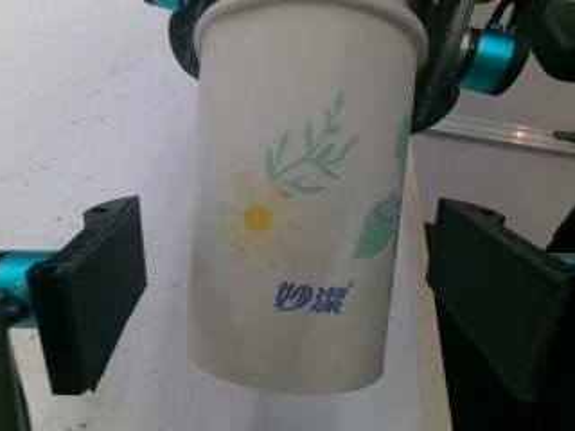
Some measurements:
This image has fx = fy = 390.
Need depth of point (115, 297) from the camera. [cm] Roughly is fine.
9
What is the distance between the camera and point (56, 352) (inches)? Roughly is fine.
3
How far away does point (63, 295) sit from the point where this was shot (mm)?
66
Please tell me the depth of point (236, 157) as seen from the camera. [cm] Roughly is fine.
8
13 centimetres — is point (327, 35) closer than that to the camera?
Yes.
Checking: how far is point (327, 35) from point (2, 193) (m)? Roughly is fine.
0.23
